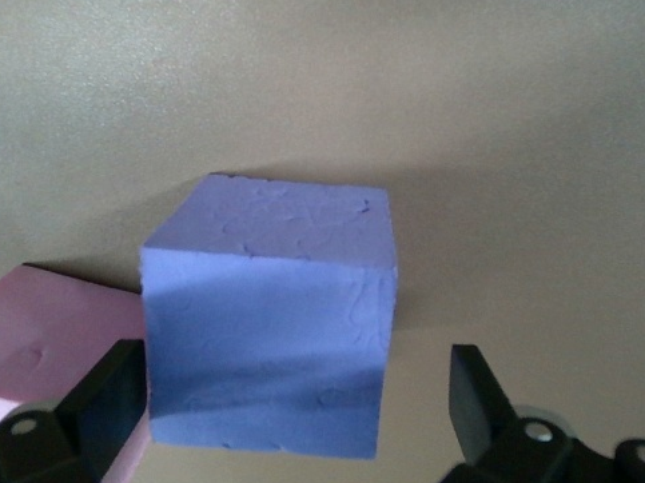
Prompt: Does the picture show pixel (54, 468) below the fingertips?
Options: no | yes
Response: yes

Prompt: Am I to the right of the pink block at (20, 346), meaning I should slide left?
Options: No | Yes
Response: Yes

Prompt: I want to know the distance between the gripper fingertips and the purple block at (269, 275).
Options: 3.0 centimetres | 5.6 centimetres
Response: 5.6 centimetres

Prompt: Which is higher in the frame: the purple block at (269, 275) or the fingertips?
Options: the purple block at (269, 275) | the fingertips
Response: the purple block at (269, 275)

